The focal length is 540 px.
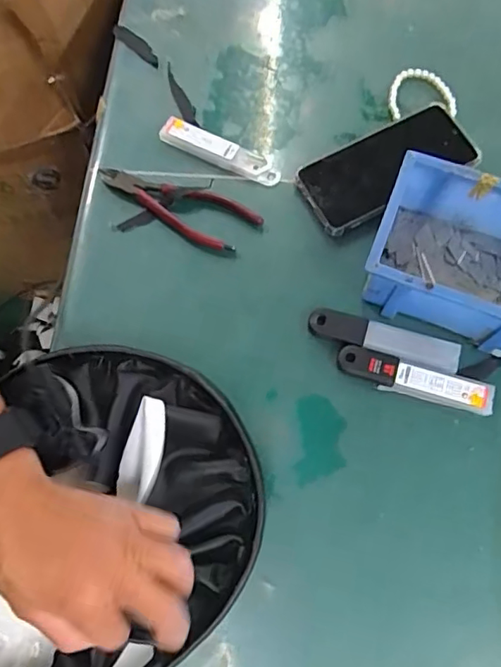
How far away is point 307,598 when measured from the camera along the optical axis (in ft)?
1.35

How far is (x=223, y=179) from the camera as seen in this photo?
0.53 m

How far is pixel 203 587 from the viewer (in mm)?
350

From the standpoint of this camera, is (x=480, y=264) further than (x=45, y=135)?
No

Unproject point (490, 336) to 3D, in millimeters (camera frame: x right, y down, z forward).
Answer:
(197, 3, 445)

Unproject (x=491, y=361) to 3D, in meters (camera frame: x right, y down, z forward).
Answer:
(0.207, 0.024, 0.466)

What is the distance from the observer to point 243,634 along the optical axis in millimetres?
402

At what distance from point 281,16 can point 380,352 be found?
40.7 cm

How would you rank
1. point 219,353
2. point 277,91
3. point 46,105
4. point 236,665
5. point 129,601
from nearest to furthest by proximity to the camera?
point 129,601, point 236,665, point 219,353, point 277,91, point 46,105

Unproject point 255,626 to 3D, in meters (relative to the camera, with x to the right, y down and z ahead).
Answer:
(0.004, 0.219, 0.404)

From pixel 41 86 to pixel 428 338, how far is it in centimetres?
59.2

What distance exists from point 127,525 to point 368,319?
0.27 metres

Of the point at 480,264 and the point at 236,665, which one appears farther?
the point at 480,264

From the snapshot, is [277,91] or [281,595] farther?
[277,91]

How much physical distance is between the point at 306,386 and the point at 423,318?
0.388 feet

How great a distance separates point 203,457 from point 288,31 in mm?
477

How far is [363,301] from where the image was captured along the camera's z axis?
1.593 feet

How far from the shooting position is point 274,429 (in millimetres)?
455

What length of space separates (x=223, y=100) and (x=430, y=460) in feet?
1.33

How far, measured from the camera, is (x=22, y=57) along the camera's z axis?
2.210ft

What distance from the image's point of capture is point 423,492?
1.422 ft

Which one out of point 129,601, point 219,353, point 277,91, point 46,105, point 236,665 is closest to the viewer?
point 129,601

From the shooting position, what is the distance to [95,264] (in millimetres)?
509
